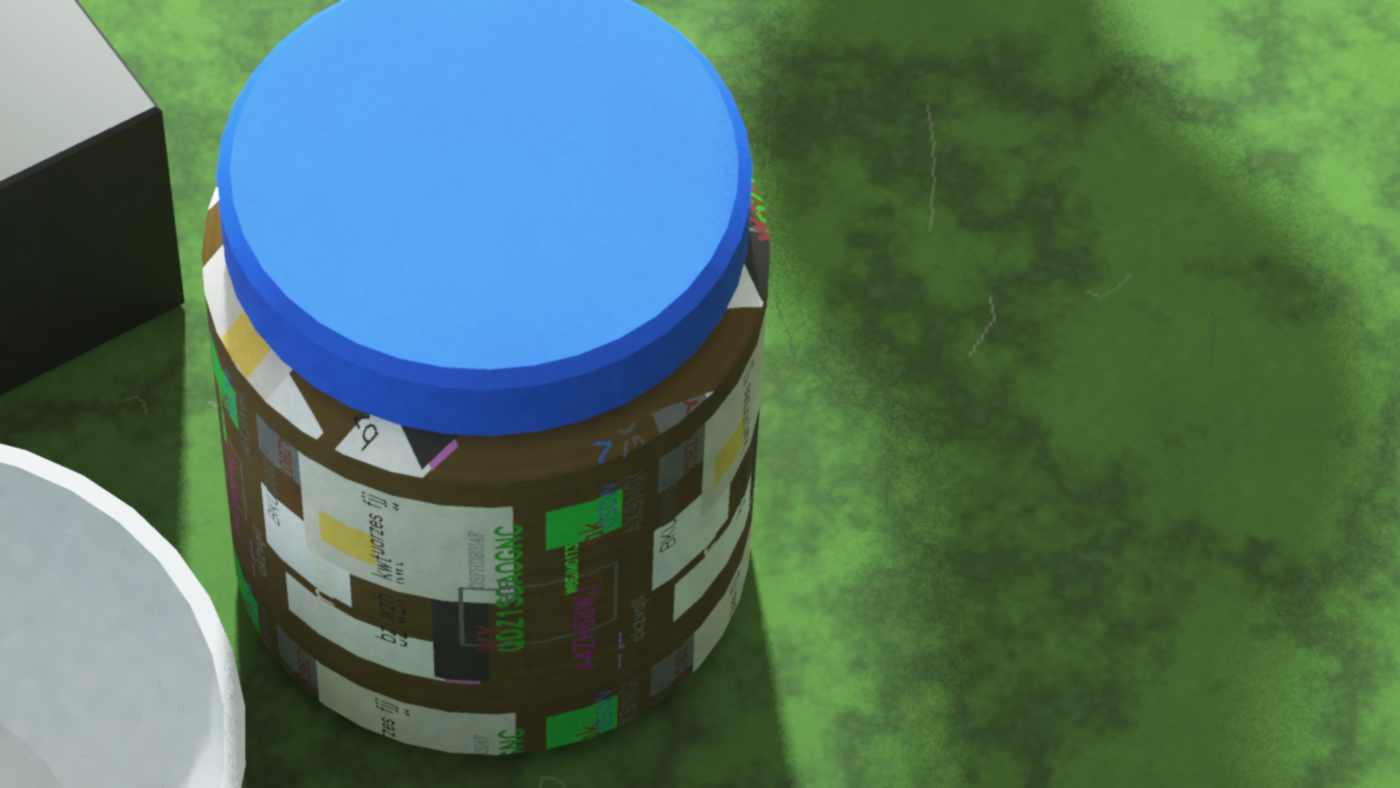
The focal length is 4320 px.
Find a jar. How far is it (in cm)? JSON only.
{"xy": [488, 363], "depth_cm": 58.5}
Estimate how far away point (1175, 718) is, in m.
0.673
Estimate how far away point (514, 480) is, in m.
0.598
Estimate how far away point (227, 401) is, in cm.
62.3
